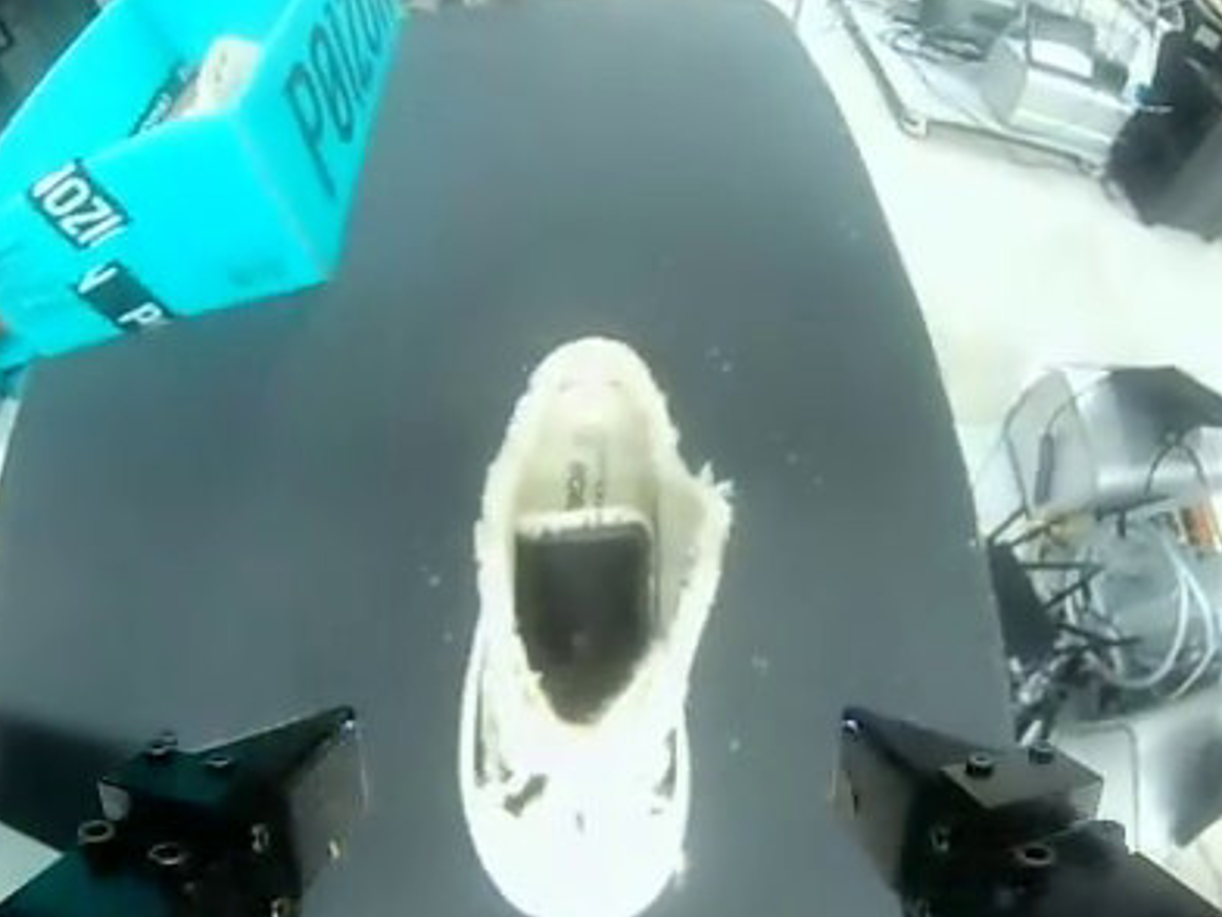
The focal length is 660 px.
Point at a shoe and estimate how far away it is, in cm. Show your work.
Location: (584, 628)
Endpoints: (479, 624), (692, 653)
Size in pixels = √((692 - 479)² + (653 - 624)²) = 215 px
True size ≈ 7.3 cm
Distance from the camera = focal length · true size / size in pixels = 660 · 7.3 / 215 = 22.4 cm
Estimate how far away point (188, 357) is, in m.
0.384
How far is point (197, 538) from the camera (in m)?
0.335
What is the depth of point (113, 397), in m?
0.376
